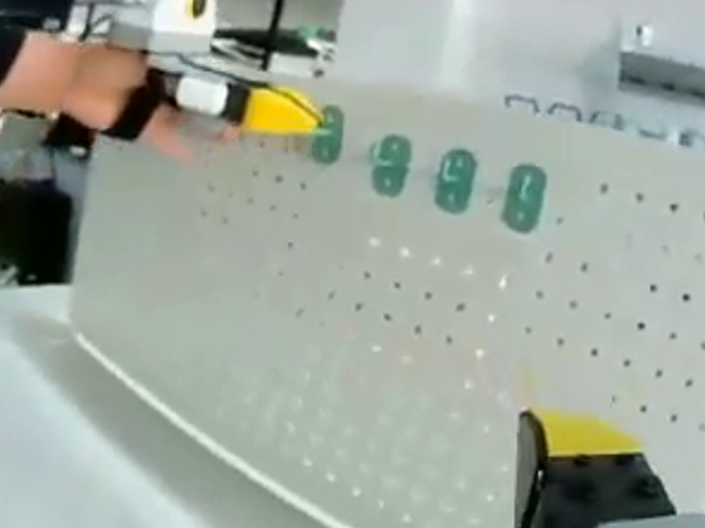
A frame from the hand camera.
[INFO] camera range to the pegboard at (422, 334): 370 mm
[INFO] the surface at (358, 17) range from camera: 2810 mm
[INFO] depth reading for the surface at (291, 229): 419 mm
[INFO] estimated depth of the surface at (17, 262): 2300 mm
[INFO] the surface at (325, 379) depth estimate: 413 mm
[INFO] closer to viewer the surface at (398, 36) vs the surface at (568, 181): the surface at (568, 181)
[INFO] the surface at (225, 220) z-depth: 453 mm
